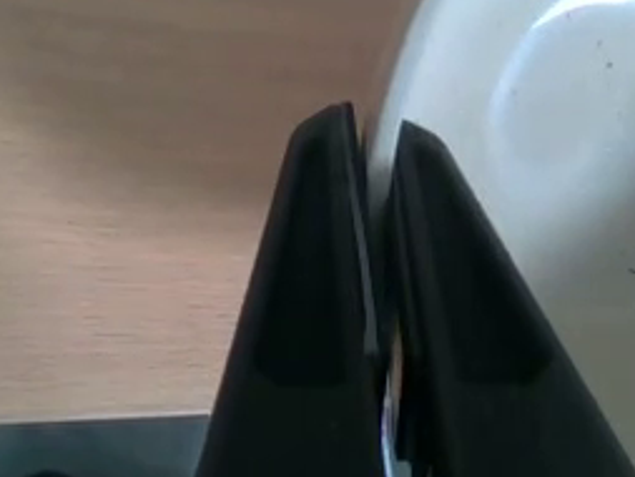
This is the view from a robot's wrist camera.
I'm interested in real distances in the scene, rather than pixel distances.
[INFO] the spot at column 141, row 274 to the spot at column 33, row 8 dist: 60 millimeters
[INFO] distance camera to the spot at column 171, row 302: 184 millimeters
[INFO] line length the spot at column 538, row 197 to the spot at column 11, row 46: 110 millimeters
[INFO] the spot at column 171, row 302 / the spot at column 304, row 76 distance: 62 millimeters
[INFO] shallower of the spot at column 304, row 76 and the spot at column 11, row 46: The spot at column 11, row 46
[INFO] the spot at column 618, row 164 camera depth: 163 millimeters
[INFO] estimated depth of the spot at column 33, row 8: 165 millimeters
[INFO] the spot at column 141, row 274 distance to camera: 179 millimeters
